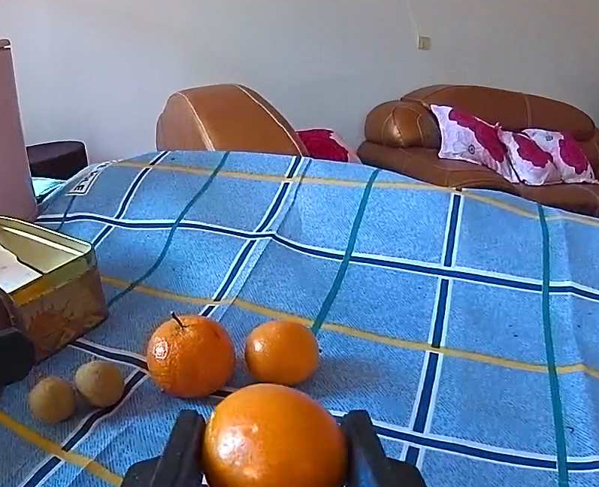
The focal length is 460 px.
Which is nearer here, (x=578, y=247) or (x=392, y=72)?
(x=578, y=247)

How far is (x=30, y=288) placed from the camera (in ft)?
0.79

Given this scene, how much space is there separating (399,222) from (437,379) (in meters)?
0.15

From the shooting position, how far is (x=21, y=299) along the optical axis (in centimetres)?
23.3

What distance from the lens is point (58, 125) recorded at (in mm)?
2227

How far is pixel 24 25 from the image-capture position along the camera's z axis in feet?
6.38

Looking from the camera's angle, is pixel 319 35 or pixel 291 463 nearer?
pixel 291 463

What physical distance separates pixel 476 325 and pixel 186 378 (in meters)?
0.19

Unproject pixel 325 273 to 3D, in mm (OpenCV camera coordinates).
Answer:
(19, 22, 343)

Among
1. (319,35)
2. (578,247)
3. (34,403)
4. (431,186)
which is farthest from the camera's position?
(319,35)

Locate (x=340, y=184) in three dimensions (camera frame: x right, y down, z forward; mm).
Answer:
(37, -53, 408)

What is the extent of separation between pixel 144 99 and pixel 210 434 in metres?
2.53

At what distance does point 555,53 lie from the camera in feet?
9.71

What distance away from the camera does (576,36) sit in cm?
296.7

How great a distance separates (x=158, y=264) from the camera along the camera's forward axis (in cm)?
37.4

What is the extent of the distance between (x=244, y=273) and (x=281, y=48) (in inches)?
94.94

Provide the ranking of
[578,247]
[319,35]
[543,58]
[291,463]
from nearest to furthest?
[291,463] → [578,247] → [319,35] → [543,58]

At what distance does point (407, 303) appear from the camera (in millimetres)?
315

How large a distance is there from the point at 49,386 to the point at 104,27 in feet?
8.03

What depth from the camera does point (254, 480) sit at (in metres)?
0.09

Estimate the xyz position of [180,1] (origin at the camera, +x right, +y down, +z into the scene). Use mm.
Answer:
(-607, -1323, 2193)

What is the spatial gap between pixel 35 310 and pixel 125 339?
6.3 cm

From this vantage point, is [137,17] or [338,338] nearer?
[338,338]
